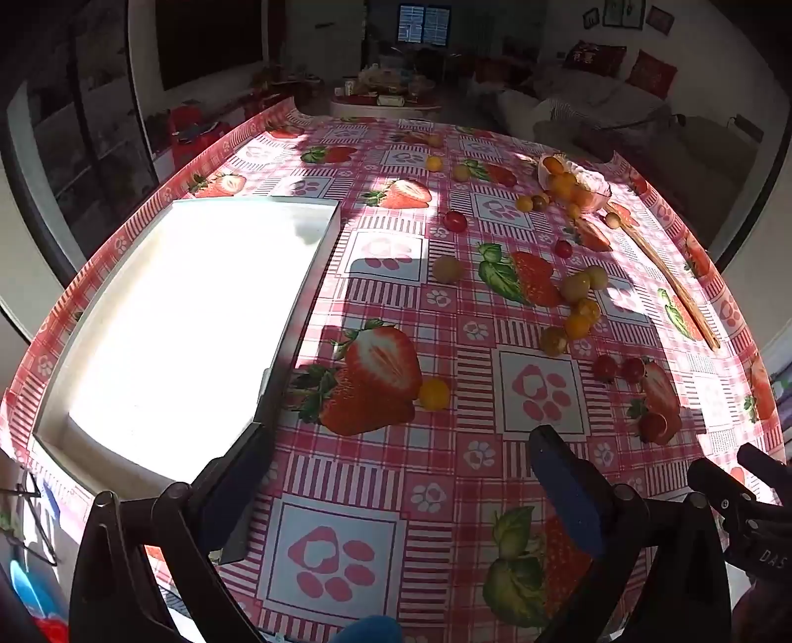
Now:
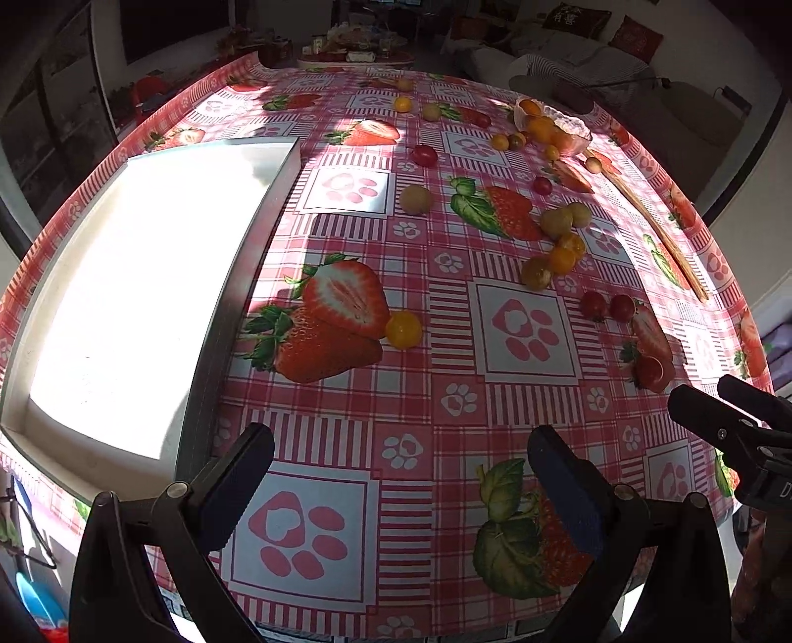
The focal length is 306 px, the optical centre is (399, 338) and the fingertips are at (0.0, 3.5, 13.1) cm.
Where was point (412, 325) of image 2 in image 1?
[442, 390]
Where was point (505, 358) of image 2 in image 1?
[521, 419]
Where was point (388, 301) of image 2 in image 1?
[421, 367]
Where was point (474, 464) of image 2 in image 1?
[490, 510]
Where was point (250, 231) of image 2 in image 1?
[300, 297]
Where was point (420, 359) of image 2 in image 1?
[447, 419]
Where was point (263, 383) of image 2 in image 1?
[309, 433]
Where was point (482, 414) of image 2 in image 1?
[499, 467]
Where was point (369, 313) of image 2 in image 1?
[404, 378]
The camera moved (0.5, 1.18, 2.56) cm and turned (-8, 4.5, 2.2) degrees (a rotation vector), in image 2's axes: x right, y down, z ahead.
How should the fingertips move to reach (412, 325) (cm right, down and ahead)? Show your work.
Match in image 1: (442, 390)
Lens distortion: too large to triangulate
Depth by eye ≈ 15.8 cm
Right of the camera = (x − centre x) × depth / focal length = (412 − 399) × 15.8 / 306 = 0.7 cm
Down from the camera = (y − centre y) × depth / focal length = (325 − 338) × 15.8 / 306 = -0.7 cm
Offset = (right, down, depth) − fingertips = (0.7, -0.7, 15.8) − (0.0, 3.5, 13.1) = (0.7, -4.2, 2.7) cm
Between the fingers? no
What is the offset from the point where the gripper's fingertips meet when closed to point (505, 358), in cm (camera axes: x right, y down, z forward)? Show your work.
Match in image 1: (521, 419)
Lens distortion: too large to triangulate
Depth by eye ≈ 16.9 cm
Right of the camera ≈ 6.1 cm
Down from the camera ≈ 1.2 cm
Offset = (right, down, depth) − fingertips = (6.1, 1.2, 16.9) − (0.0, 3.5, 13.1) = (6.1, -2.3, 3.8) cm
Between the fingers? no
